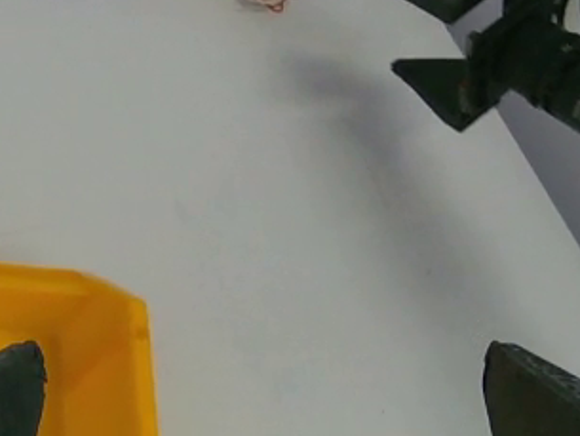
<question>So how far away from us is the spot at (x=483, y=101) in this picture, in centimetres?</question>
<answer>Around 60.0 cm</answer>
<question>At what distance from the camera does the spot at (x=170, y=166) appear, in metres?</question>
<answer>Around 0.516 m</answer>
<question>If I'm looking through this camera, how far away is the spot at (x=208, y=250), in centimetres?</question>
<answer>Around 49.8 cm</answer>
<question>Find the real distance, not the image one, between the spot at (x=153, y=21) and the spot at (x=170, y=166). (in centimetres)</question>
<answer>Around 13.8 cm</answer>
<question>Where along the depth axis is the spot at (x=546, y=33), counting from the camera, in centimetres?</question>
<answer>Around 55.3 cm</answer>
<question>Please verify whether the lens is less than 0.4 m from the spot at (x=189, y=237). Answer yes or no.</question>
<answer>No</answer>
